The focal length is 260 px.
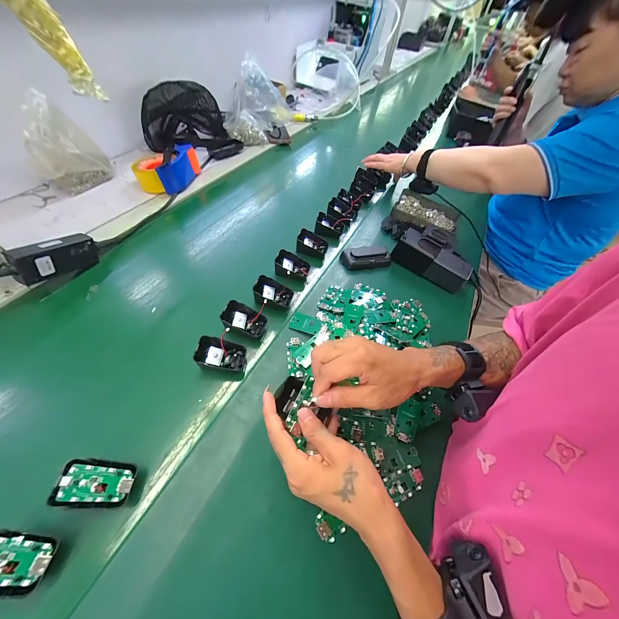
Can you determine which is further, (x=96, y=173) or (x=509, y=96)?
(x=509, y=96)

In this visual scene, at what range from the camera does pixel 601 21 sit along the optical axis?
48.5 centimetres

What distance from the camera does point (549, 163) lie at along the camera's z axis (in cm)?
52.1

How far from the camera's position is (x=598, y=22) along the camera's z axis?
1.593 feet

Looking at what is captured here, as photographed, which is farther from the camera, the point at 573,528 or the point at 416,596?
the point at 416,596

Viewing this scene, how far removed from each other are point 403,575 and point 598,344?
24.4 cm

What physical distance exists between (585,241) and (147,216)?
103.1 centimetres

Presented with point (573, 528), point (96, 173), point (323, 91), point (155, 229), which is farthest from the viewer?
point (323, 91)

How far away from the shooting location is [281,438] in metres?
0.244

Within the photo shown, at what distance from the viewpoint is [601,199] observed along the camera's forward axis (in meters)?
0.553

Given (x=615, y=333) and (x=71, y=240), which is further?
(x=71, y=240)

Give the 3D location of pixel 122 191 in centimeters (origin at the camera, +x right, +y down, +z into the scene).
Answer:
(-45.8, -28.8, 63.7)

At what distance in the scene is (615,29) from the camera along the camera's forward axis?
48.7cm

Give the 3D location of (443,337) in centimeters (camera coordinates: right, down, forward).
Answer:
(25.7, 5.3, 49.6)

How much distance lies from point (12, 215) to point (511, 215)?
1187mm

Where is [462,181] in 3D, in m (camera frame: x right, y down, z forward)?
(0.340, -0.284, 0.579)

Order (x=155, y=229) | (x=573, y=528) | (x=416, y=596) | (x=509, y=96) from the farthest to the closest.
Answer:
(x=509, y=96) → (x=155, y=229) → (x=416, y=596) → (x=573, y=528)

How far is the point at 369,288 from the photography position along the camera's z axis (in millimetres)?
518

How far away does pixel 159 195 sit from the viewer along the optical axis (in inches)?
24.72

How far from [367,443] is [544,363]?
0.215 m

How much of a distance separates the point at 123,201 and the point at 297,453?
0.694 meters

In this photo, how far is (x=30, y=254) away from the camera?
1.308ft

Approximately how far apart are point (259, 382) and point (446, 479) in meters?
0.268
